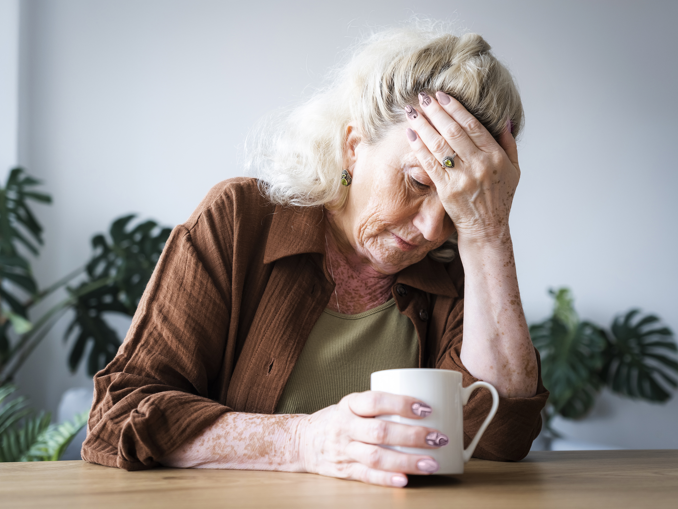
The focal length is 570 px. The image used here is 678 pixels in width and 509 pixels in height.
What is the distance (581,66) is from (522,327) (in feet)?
9.40

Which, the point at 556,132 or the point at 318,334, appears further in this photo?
the point at 556,132

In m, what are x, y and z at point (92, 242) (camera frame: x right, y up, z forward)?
(-1.19, 0.06, 2.76)

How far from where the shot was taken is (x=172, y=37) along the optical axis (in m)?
3.12

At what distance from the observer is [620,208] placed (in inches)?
127

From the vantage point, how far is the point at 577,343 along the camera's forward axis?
9.47ft

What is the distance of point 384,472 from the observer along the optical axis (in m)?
0.61

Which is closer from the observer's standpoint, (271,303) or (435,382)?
(435,382)

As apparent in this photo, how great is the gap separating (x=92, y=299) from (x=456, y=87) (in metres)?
2.22

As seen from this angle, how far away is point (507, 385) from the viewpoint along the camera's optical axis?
3.05 ft

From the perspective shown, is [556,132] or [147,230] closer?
[147,230]

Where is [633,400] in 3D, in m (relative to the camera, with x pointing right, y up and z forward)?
(1.61, -0.80, 3.13)

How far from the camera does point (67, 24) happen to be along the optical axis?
9.95ft

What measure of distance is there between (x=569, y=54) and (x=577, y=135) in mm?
481

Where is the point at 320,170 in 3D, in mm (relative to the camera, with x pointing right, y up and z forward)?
(-37, 162, 1109)

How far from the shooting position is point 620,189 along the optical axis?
10.6 ft

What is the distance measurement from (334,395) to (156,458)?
35cm

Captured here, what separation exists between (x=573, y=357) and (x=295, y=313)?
90.1 inches

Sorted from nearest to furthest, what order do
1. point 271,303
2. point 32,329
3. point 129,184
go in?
1. point 271,303
2. point 32,329
3. point 129,184

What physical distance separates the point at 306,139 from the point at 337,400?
20.3 inches

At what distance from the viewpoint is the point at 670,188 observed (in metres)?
3.24

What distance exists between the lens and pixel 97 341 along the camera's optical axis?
2.66 metres

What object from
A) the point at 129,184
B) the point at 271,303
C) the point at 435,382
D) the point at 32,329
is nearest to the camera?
the point at 435,382
